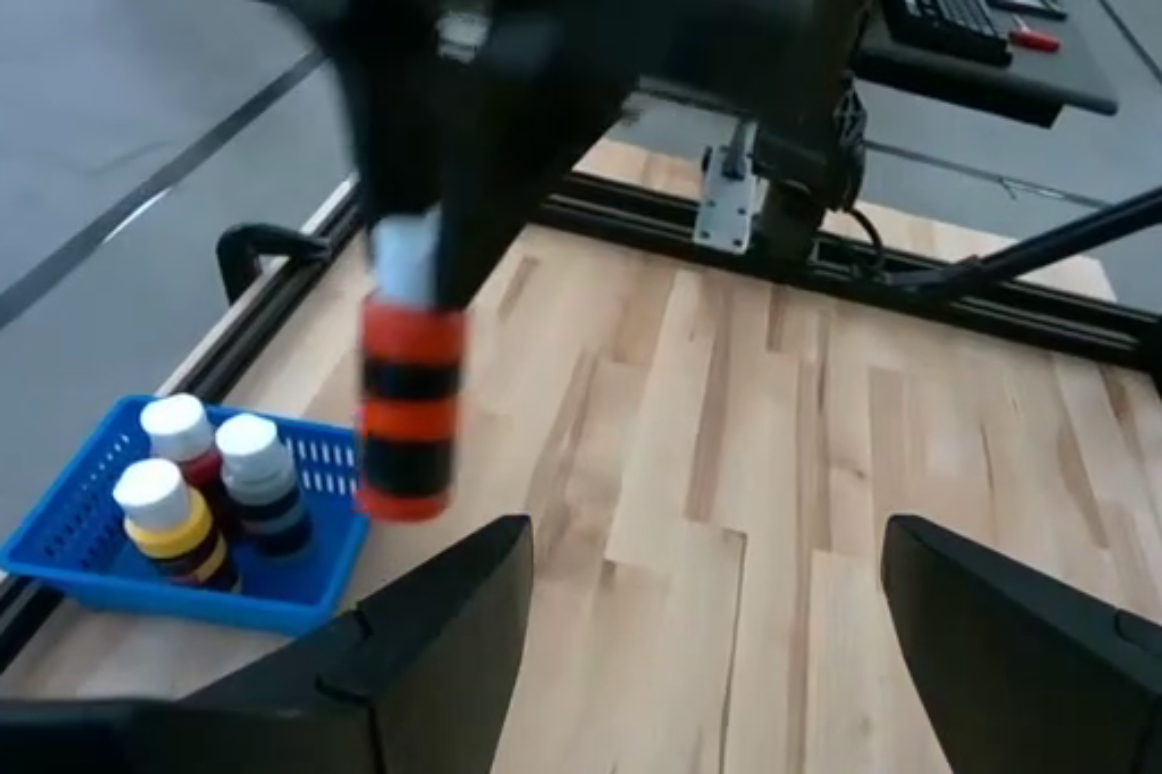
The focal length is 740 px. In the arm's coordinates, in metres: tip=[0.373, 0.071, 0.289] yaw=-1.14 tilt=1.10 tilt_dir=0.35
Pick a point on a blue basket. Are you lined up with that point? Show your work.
Blue basket: at (66, 548)
Going straight down, the gripper lands: below the picture
Offset right in the picture ≈ -0.270 m
Offset up in the picture ≈ 0.142 m
Picture right, in the arm's axes = (cos(yaw), sin(yaw)) = (cos(-1.14), sin(-1.14)) = (0.418, -0.909)
Picture up, in the arm's axes = (-sin(yaw), cos(yaw)) = (0.909, 0.418)
Move = offset right × picture right + offset up × picture up = -0.270 × (0.418, -0.909) + 0.142 × (0.909, 0.418) = (0.016, 0.305) m
Goal = tip + move = (0.373, 0.071) + (0.016, 0.305) = (0.389, 0.376) m
Length of the move = √(0.016² + 0.305²) = 0.305 m
Lined up (within 0.02 m)? 0.305 ≥ 0.02, so no
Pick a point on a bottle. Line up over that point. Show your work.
Bottle: at (173, 532)
Going straight down, the gripper lands: below the picture
Offset right in the picture ≈ -0.199 m
Offset up in the picture ≈ 0.129 m
Picture right, in the arm's axes = (cos(yaw), sin(yaw)) = (cos(-1.14), sin(-1.14)) = (0.418, -0.909)
Picture up, in the arm's axes = (-sin(yaw), cos(yaw)) = (0.909, 0.418)
Move = offset right × picture right + offset up × picture up = -0.199 × (0.418, -0.909) + 0.129 × (0.909, 0.418) = (0.034, 0.235) m
Goal = tip + move = (0.373, 0.071) + (0.034, 0.235) = (0.407, 0.306) m
Length of the move = √(0.034² + 0.235²) = 0.237 m
Lined up before moving (within 0.02 m)? 0.237 ≥ 0.02, so no
